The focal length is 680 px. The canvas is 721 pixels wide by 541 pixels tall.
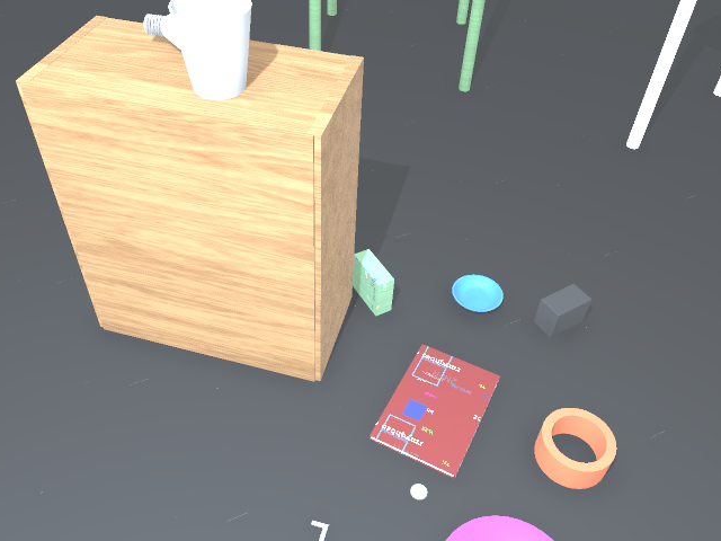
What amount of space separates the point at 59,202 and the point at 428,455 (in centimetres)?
63.5

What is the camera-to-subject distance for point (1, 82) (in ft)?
5.493

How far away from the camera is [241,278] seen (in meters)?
0.952

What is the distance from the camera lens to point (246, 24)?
2.467 ft

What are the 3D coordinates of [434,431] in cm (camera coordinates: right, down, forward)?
(10.9, 23.7, 101.1)

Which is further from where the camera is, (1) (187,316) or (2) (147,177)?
(1) (187,316)

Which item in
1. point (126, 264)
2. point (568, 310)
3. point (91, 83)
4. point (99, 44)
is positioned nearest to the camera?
point (91, 83)

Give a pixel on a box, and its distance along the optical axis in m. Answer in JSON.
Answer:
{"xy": [562, 310], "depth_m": 1.130}

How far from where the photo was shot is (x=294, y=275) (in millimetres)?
919

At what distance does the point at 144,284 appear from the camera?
3.343ft

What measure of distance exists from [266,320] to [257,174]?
26.8cm

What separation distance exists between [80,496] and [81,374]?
211 millimetres

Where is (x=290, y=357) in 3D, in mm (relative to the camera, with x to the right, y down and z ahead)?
(-109, 135, 1050)

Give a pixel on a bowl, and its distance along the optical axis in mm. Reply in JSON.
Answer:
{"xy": [478, 293], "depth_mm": 1224}

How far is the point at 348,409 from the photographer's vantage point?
104.3cm

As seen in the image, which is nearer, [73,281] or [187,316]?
[187,316]

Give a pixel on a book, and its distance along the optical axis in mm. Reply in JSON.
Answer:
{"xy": [436, 410], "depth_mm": 1037}

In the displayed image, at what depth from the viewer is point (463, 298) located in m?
1.214

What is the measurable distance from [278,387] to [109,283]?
0.306 m

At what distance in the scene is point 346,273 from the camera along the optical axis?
110.2 centimetres
